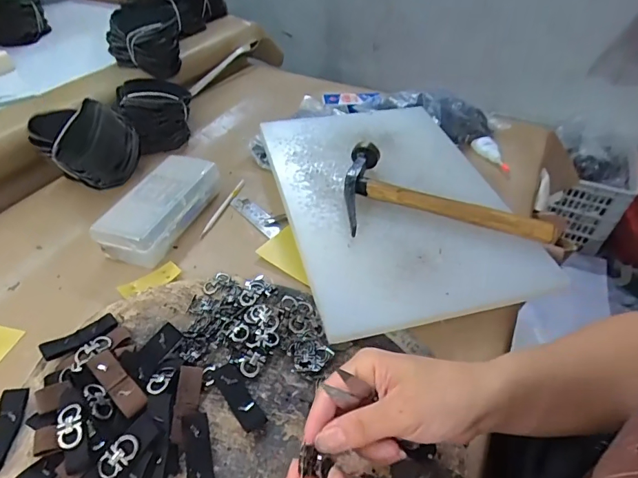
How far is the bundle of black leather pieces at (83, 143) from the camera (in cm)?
56.9
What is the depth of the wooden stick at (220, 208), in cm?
56.9
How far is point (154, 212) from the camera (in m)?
0.51
